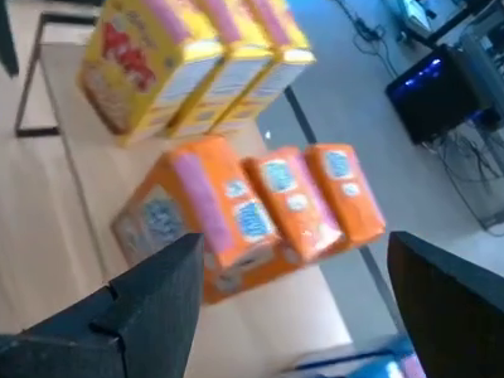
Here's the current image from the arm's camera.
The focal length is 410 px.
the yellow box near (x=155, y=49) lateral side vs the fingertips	left
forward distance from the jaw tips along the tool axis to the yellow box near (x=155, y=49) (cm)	18.5
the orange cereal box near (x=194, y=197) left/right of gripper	left
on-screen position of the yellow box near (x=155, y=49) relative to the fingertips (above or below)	above
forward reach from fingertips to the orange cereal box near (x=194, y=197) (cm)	10.1
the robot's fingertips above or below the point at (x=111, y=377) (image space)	above
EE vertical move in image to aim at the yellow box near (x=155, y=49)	up
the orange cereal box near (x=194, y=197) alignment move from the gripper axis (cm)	left by 4.6, then down by 2.9
